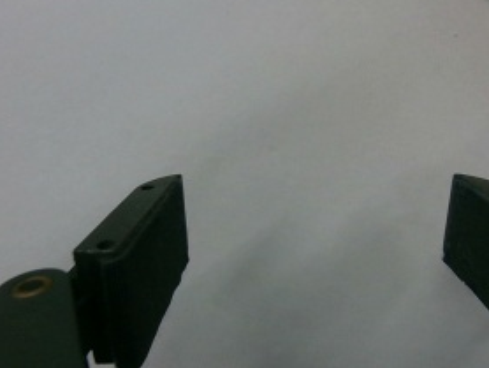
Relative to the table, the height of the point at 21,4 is 0.0 inches.
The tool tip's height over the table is 0.7 inches.
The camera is 4.8 inches above the table.
